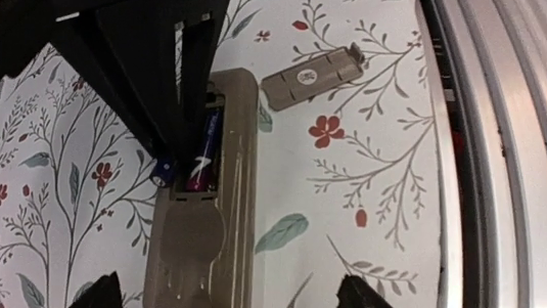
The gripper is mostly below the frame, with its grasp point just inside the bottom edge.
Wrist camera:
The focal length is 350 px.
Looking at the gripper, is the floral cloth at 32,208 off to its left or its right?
left
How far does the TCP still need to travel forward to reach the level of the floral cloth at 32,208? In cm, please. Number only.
9.3
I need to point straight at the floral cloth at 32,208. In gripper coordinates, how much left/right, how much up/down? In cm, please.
left 13.1; down 5.3
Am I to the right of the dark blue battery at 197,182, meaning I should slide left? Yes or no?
Yes
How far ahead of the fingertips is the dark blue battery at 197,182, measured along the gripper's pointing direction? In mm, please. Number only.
65
